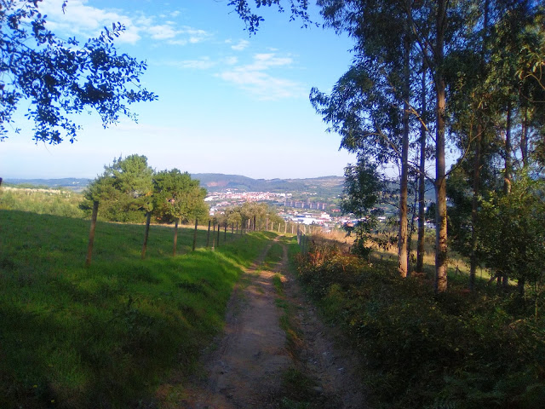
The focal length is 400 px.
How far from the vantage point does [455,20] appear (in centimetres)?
1245

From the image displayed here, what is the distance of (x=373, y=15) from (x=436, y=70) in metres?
3.61

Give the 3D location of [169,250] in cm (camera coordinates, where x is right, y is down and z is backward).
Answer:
(-444, 199, -1702)

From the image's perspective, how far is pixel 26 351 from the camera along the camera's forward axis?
4602mm

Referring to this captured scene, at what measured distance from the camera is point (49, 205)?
54750mm

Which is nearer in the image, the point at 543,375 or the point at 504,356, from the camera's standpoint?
the point at 543,375

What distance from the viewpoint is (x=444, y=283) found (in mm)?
10797

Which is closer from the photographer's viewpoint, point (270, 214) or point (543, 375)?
point (543, 375)

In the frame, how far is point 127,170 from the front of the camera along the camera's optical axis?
64.8 metres

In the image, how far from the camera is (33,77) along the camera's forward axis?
550 centimetres

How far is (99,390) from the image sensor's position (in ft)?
15.1

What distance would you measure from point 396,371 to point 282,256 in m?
23.2

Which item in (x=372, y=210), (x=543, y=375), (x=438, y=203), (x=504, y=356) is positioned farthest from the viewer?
(x=372, y=210)

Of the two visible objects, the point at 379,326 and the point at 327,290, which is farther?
the point at 327,290

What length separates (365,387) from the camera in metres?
6.03

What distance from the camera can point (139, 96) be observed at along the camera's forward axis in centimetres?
653

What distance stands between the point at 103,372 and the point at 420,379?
161 inches

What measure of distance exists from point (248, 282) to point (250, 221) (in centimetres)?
5369

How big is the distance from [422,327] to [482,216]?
13.9ft

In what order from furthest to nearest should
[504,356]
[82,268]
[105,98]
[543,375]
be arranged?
[82,268] → [105,98] → [504,356] → [543,375]

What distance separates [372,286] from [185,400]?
6890 millimetres

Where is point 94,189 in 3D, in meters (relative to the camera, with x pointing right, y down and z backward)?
(-28.00, -2.35, -62.59)

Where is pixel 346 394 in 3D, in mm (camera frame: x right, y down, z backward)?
(1138, 2941, -6133)
